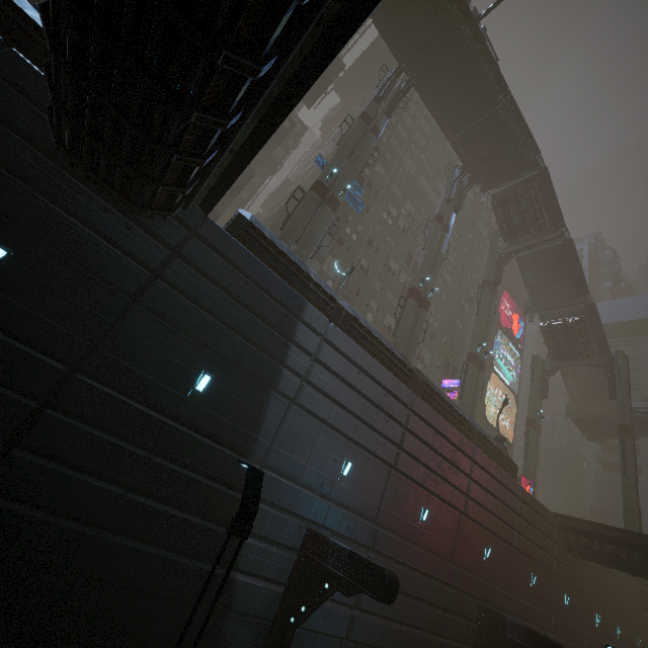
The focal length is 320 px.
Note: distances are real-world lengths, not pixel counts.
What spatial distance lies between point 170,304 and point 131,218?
2687mm

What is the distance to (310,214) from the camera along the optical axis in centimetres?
1944

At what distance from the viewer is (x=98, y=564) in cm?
759

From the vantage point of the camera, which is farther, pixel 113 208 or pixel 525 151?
pixel 525 151

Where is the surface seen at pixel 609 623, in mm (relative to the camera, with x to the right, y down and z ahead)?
(23683, 24861, 26922)

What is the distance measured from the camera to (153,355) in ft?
30.2

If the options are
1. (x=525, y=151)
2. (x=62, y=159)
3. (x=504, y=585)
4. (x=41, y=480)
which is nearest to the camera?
(x=41, y=480)

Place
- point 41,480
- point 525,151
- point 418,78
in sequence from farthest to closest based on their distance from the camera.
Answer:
point 525,151, point 418,78, point 41,480

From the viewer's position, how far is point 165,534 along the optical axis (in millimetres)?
8508

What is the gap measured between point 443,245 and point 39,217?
2753 centimetres

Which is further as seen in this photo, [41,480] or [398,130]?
[398,130]

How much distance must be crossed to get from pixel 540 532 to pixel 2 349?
29424 millimetres

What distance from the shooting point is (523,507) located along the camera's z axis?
2075 centimetres

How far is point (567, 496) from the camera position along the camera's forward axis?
2105 inches

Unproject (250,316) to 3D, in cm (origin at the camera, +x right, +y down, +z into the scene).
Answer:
(-251, -26, 1107)

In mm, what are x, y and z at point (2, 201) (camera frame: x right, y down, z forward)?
(-7542, -2862, 7602)

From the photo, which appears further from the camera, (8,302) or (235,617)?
(235,617)

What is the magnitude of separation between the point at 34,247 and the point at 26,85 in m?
4.23

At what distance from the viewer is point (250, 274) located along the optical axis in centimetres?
1134

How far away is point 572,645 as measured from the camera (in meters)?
21.7

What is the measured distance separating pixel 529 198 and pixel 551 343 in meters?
15.3

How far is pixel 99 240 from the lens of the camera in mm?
8688

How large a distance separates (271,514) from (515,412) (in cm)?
4475
